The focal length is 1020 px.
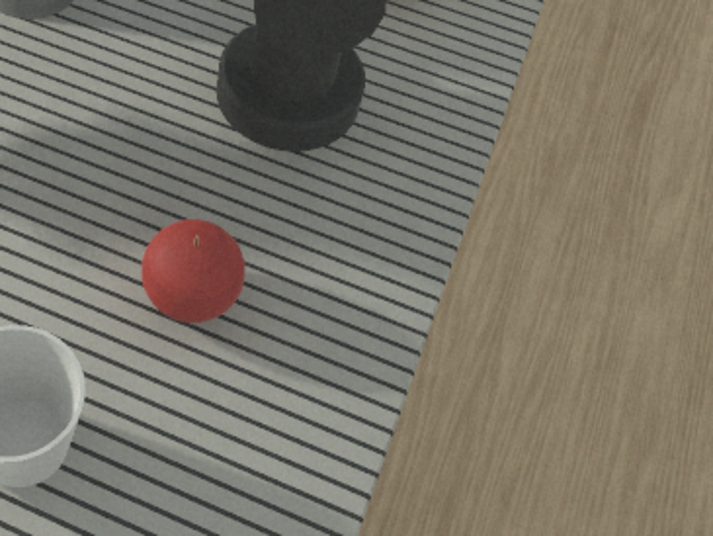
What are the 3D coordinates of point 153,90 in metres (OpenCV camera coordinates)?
(-0.166, -0.146, 0.824)

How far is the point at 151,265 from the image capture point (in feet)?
2.220

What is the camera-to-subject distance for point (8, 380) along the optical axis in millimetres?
639

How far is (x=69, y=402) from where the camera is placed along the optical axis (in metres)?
0.627

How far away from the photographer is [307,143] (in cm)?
80.7

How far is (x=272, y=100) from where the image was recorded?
0.795 metres

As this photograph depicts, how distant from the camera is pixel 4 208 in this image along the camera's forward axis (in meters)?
0.738

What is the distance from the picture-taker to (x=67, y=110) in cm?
79.7

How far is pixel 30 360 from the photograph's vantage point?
627 millimetres

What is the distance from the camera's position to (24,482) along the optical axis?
620 mm
